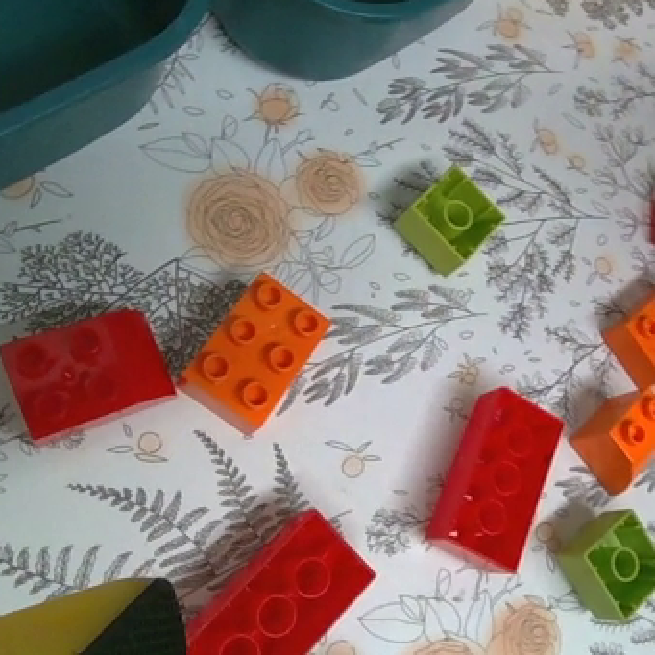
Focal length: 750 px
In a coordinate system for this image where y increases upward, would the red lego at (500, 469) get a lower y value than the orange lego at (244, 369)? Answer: yes
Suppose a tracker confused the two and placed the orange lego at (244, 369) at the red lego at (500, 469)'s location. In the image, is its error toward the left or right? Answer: right
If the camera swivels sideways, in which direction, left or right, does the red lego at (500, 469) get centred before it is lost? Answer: right
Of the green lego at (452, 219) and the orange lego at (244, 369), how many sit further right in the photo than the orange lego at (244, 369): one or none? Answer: one
